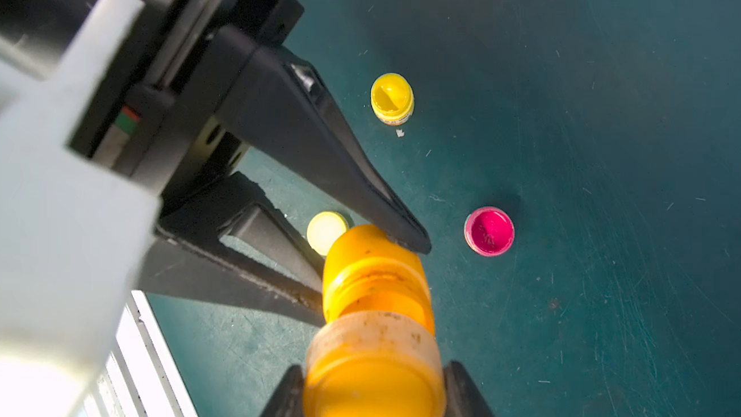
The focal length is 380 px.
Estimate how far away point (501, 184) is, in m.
0.303
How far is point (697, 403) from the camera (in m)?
0.263
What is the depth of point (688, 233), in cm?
27.7
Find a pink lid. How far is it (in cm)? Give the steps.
Position in the image: (488, 226)
Edges: (464, 231), (514, 231)
Size in the image = 514 - 464 = 50 px
True size ≈ 3.5 cm
Distance = focal length · true size / size in the image = 380 · 3.5 / 50 = 26.6 cm
